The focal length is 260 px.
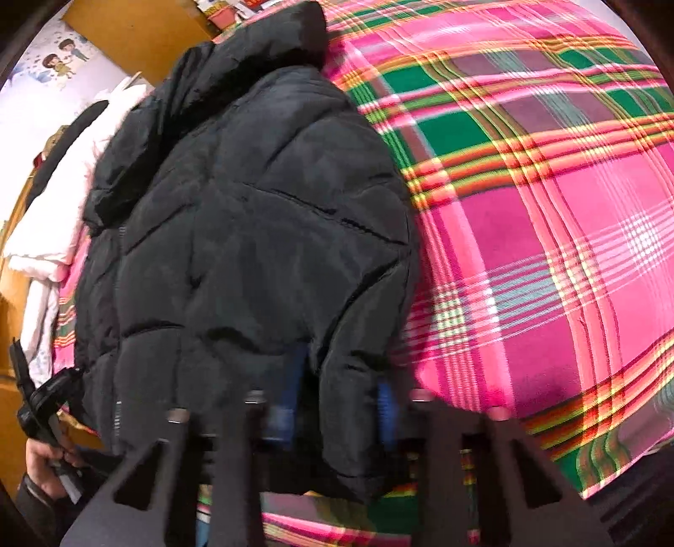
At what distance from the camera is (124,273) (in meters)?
0.174

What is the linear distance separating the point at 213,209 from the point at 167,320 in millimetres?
74

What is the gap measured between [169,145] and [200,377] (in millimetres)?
251

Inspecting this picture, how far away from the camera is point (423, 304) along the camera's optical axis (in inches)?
4.50

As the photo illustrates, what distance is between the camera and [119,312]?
169 millimetres

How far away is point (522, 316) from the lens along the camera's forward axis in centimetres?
9.3

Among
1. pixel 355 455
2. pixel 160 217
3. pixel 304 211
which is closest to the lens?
pixel 355 455

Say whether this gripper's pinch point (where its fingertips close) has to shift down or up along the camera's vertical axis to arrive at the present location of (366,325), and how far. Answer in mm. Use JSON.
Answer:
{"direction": "up", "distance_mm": 21}

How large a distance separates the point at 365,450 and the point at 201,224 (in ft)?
0.472

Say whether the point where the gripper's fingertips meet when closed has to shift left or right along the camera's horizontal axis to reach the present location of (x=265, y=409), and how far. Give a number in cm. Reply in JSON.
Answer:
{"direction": "left", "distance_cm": 2.4}

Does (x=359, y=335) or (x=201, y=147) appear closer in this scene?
(x=359, y=335)

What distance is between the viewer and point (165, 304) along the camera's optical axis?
5.43 inches

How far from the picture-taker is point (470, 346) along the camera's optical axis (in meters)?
0.101

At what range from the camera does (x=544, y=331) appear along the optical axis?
0.087 meters

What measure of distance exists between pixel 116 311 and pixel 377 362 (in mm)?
235

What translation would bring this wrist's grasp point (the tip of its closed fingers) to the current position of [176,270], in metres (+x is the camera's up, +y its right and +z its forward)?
(0.044, -0.100, 0.011)

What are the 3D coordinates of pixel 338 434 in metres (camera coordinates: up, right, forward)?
(-0.057, 0.001, 0.085)

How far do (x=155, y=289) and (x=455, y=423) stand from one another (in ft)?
0.598

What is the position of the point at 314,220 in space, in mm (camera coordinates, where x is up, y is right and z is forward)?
(25, -8, 102)

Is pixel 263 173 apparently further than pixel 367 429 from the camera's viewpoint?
Yes

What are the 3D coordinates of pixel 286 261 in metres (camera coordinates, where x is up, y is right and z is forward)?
(0.009, -0.020, 0.106)

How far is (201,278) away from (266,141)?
8.6cm

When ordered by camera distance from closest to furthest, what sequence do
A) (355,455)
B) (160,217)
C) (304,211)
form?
1. (355,455)
2. (304,211)
3. (160,217)

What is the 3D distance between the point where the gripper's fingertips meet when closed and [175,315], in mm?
98

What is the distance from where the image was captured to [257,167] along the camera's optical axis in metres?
0.126

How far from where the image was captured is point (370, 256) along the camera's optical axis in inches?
3.63

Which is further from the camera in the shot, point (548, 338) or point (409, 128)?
point (409, 128)
